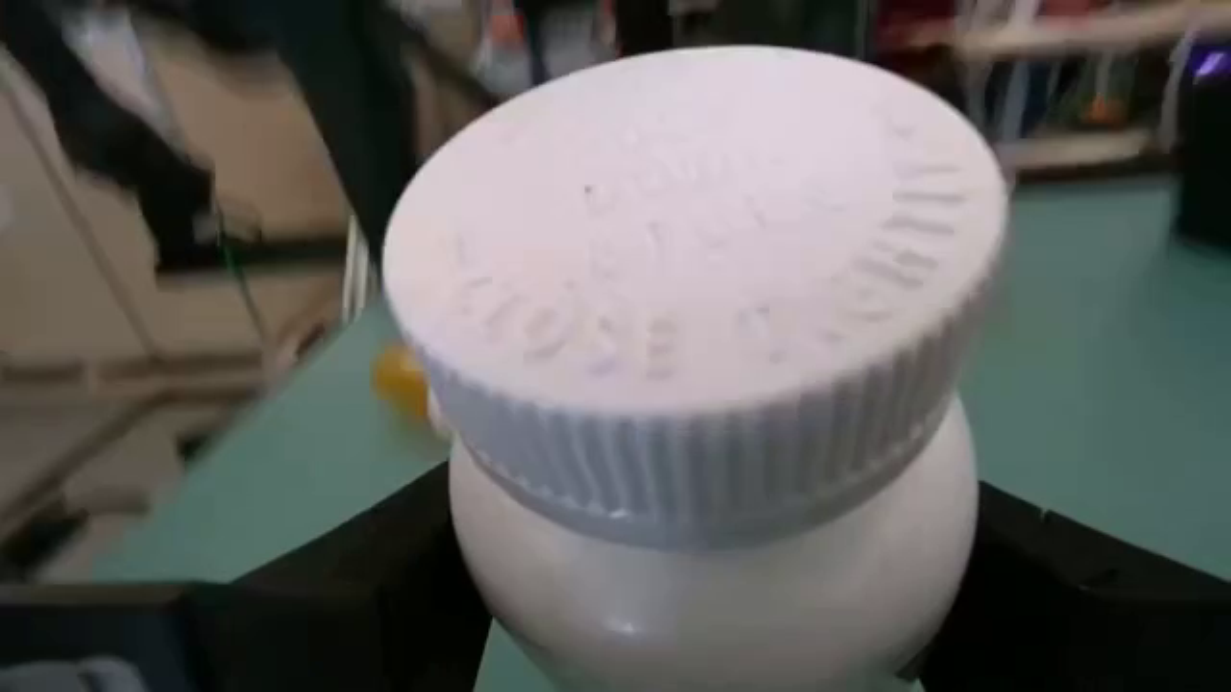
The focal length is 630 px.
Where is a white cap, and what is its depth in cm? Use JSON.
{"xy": [695, 243], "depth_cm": 5.5}
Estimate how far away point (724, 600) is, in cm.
6.1
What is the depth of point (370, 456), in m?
0.325
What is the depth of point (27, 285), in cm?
206.7
